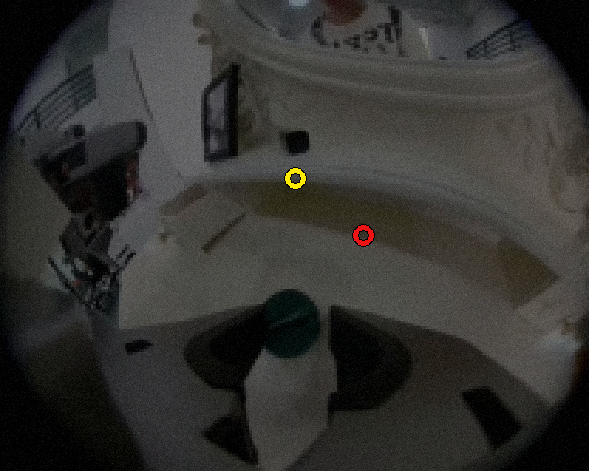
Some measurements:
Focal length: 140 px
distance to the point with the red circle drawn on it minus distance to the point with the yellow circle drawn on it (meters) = 0.06
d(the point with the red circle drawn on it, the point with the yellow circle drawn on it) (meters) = 0.11
